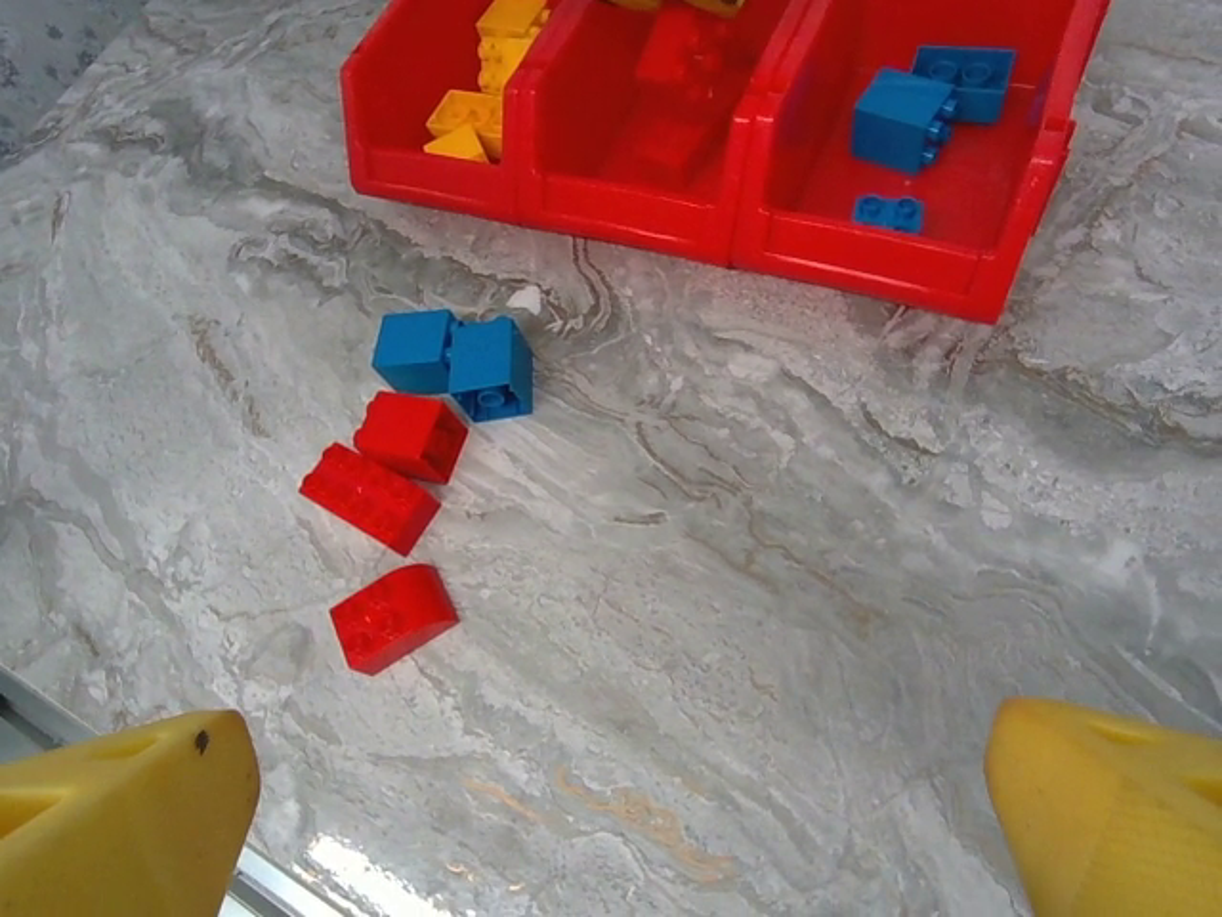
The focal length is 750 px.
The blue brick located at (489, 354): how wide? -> About 4cm, judging by the image.
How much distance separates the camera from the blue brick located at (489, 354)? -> 36cm from the camera.
